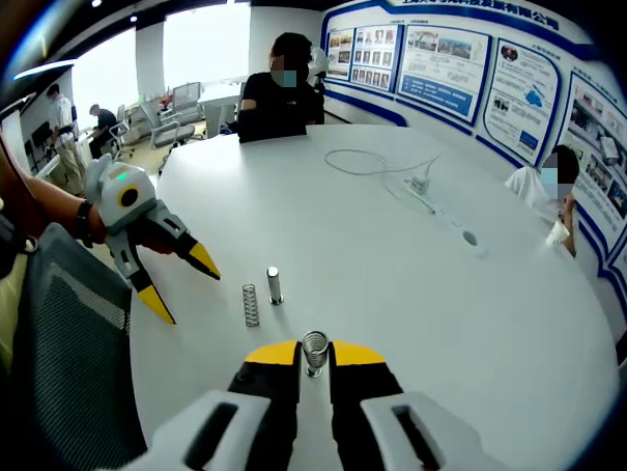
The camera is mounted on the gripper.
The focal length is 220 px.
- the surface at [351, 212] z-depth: 387 mm
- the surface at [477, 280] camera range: 284 mm
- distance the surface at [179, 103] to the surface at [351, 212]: 3243 mm
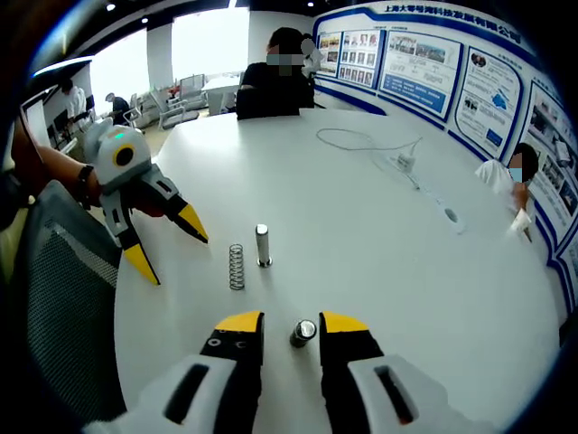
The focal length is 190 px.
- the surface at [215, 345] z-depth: 73 mm
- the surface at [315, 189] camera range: 311 mm
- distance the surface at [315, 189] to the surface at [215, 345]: 275 mm
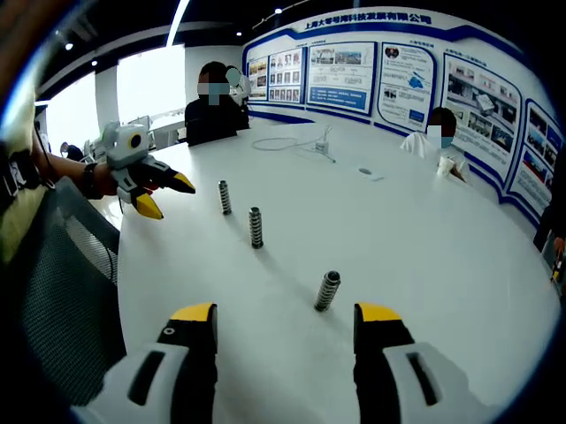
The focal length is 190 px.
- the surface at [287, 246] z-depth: 250 mm
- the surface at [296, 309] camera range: 176 mm
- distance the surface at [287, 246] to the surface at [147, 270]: 203 mm
